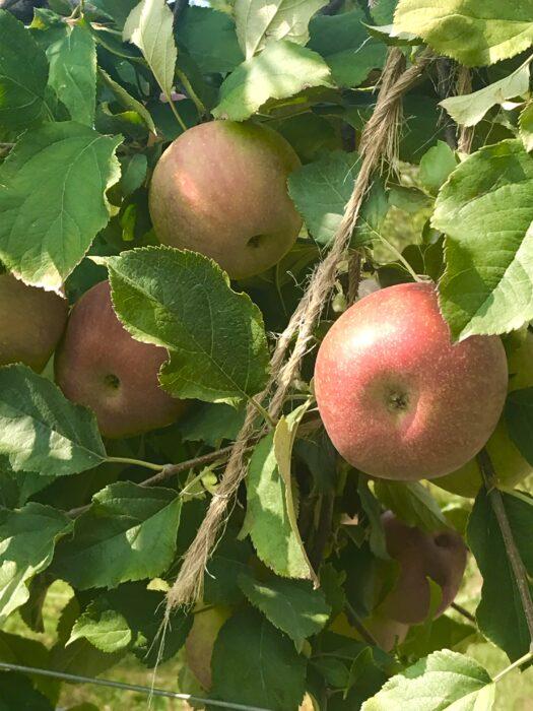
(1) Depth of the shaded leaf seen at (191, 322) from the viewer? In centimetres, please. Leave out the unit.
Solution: 55.6
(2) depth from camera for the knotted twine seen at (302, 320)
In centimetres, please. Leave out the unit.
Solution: 57.9
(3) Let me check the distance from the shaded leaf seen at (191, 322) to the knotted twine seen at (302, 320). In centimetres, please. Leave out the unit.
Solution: 5.1
